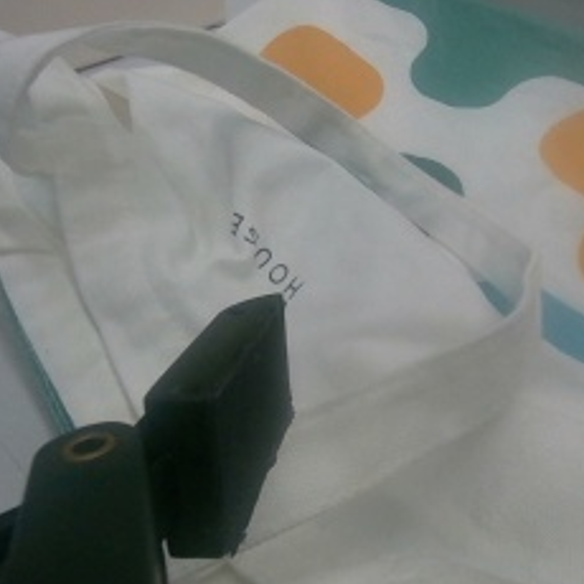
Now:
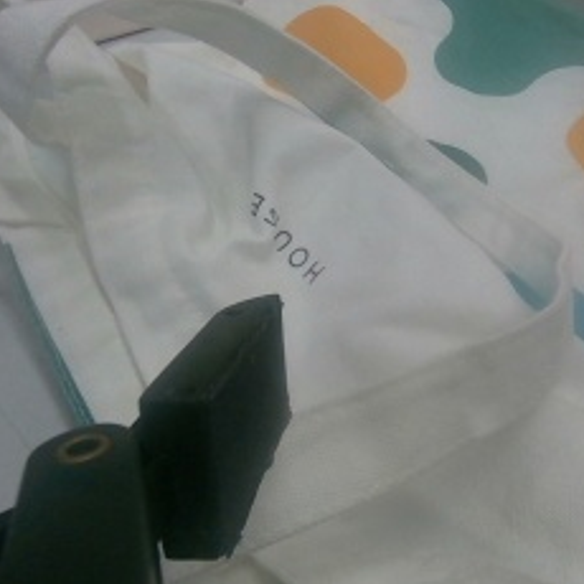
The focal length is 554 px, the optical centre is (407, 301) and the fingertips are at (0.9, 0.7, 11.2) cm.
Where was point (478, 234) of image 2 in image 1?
[454, 245]
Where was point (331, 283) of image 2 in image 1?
[309, 297]
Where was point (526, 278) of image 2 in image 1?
[499, 285]
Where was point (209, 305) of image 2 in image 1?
[192, 324]
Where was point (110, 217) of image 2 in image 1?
[94, 241]
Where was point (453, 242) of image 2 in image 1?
[425, 254]
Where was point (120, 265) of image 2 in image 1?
[105, 287]
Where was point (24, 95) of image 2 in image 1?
[6, 127]
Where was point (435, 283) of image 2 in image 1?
[408, 294]
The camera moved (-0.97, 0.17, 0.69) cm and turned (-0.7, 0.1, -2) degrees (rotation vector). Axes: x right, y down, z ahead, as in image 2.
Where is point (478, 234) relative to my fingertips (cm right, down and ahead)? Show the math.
In image 1: (454, 245)
Lens distortion: small
With the camera's turn undone = (454, 245) rotated by (0.7, -0.1, 2) degrees = (455, 240)
Shift in x = 455 − 478 = -23 px
Pixels from centre = 455 − 407 = 48 px
Depth = (focal length × move right − pixels from centre × move ahead) ÷ shift = (554 × (-0.97) − 48 × 0.69) ÷ (-23) = (-537.38 − 33.12) ÷ (-23) = -570.5 ÷ (-23) = 24.8 cm
Right of the camera = (x − centre x) × depth ÷ focal length = (478 − 407) × 24.8 ÷ 554 = 3.2 cm
Down from the camera = (y − centre y) × depth ÷ focal length = (234 − 301) × 24.8 ÷ 554 = -3.0 cm
Offset = (right, down, depth) − fingertips = (3.2, -3.0, 24.8) − (0.9, 0.7, 11.2) = (2.3, -3.7, 13.6) cm
Between the fingers? no
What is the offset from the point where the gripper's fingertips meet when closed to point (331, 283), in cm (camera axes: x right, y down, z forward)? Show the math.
In image 1: (309, 297)
Lens distortion: small
With the camera's turn undone = (309, 297) rotated by (0.7, -0.1, 2) degrees = (308, 287)
Shift in x = 308 − 331 = -23 px
Pixels from centre = 308 − 407 = -99 px
Depth = (focal length × move right − pixels from centre × move ahead) ÷ shift = (554 × (-0.97) − (-99) × 0.69) ÷ (-23) = (-537.38 − (-68.31)) ÷ (-23) = -469.07 ÷ (-23) = 20.4 cm
Right of the camera = (x − centre x) × depth ÷ focal length = (331 − 407) × 20.4 ÷ 554 = -2.8 cm
Down from the camera = (y − centre y) × depth ÷ focal length = (283 − 301) × 20.4 ÷ 554 = -0.7 cm
Offset = (right, down, depth) − fingertips = (-2.8, -0.7, 20.4) − (0.9, 0.7, 11.2) = (-3.7, -1.4, 9.2) cm
Between the fingers? no
